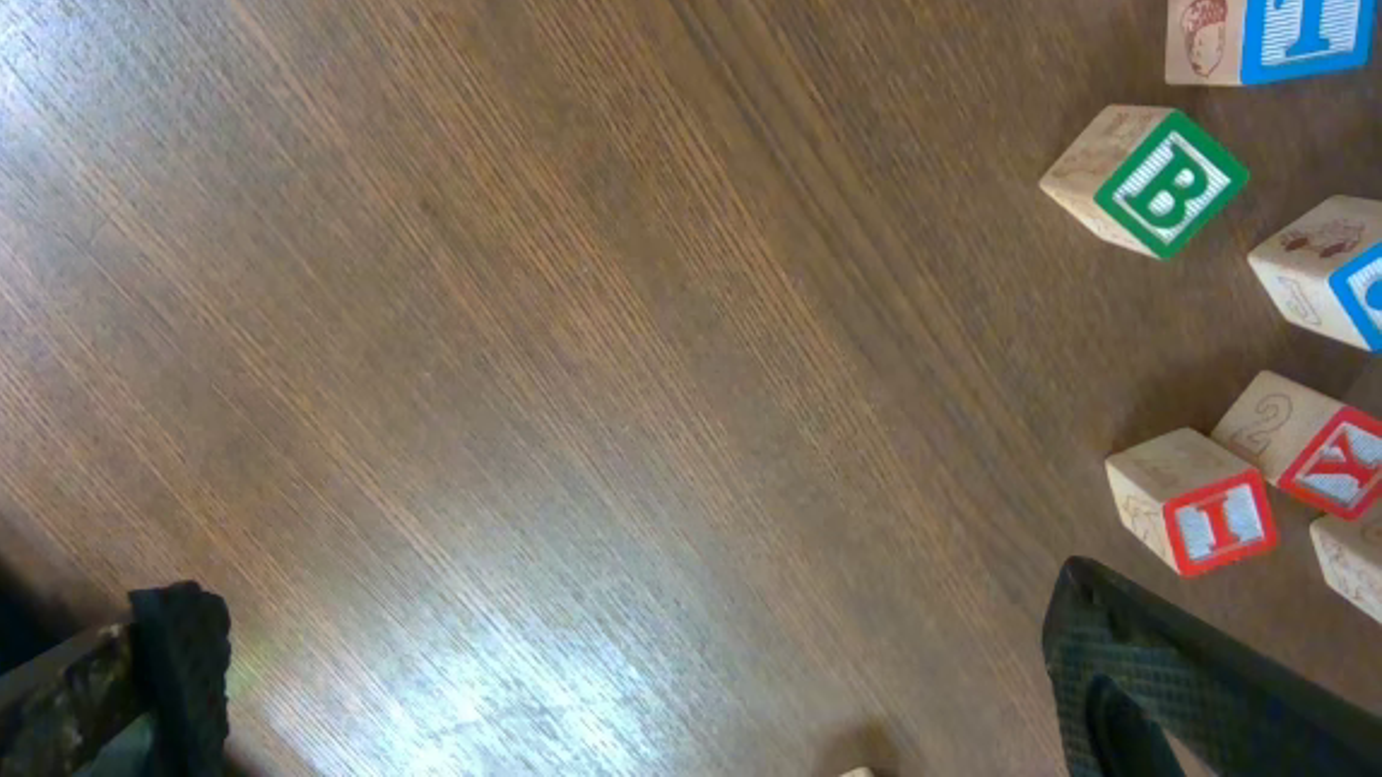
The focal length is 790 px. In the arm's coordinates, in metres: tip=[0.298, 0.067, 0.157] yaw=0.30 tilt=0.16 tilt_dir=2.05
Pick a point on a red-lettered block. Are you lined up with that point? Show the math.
Red-lettered block: at (1330, 477)
Spot straight below the gripper: (625, 295)
Gap right in the image ≈ 0.217 m
Gap up in the image ≈ -0.044 m
Image right, in the arm's axes = (cos(yaw), sin(yaw)) = (cos(0.30), sin(0.30)) = (0.955, 0.296)
Image up, in the arm's axes = (-sin(yaw), cos(yaw)) = (-0.296, 0.955)
Move = gap right × image right + gap up × image up = 0.217 × (0.955, 0.296) + (-0.044) × (-0.296, 0.955) = (0.220, 0.022) m
Target = tip + move = (0.298, 0.067) + (0.220, 0.022) = (0.518, 0.089) m
Distance to move = √(0.220² + 0.022²) = 0.221 m
Lined up (within 0.02 m)? 0.221 ≥ 0.02, so no
